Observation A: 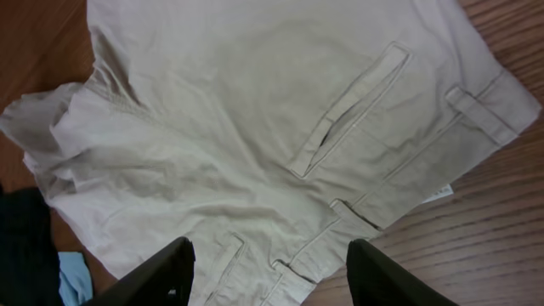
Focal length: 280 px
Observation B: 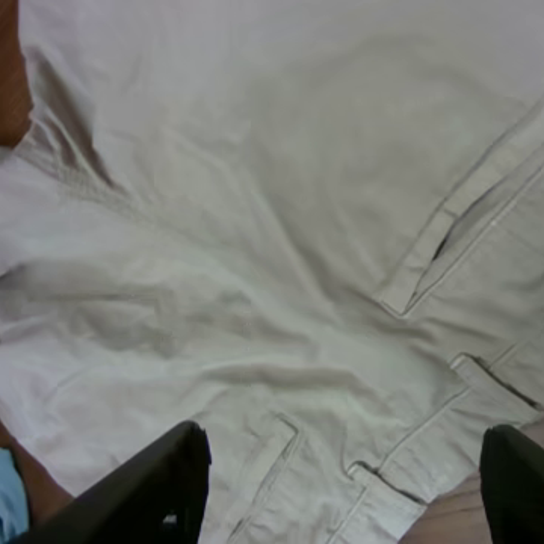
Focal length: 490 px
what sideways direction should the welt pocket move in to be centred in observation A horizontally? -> Left
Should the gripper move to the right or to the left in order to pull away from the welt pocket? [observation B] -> Left
